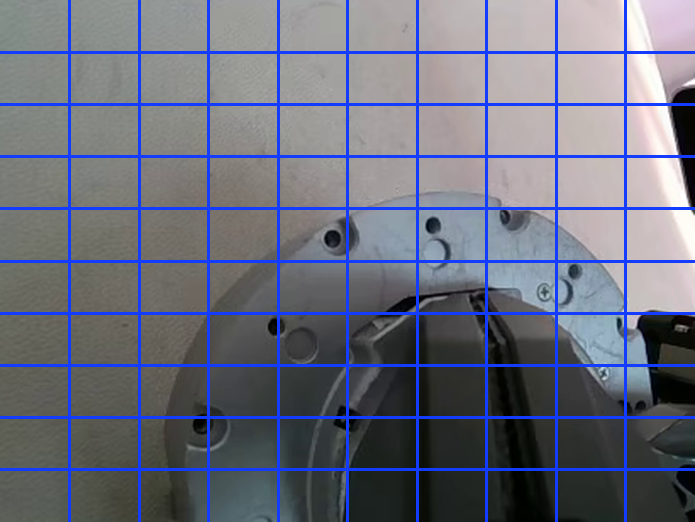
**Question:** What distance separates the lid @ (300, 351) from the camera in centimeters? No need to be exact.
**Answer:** Its depth is about 10 centimeters.

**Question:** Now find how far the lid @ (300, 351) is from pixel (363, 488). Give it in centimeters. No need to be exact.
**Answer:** They're about 4 centimeters apart.

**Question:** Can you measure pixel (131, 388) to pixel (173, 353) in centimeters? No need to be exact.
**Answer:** It comes to 1 centimeter.

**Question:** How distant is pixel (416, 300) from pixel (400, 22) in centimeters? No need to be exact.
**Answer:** Straight line: 14 centimeters.

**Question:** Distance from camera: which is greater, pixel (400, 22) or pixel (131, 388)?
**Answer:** Pixel (400, 22).

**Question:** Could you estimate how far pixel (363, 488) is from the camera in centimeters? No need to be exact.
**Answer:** Around 6 centimeters.

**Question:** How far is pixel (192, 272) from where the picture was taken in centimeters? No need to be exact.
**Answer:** The depth is 14 centimeters.

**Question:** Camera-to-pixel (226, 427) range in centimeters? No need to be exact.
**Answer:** It's about 10 centimeters away.

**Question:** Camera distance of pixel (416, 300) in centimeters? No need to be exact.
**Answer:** About 11 centimeters from the camera.

